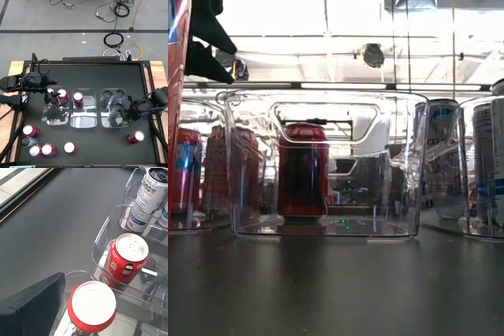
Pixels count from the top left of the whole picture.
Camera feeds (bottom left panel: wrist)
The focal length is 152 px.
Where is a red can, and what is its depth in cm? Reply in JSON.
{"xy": [92, 307], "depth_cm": 18.4}
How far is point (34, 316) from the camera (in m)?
0.067
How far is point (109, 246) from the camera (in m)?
0.393
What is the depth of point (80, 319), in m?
0.175
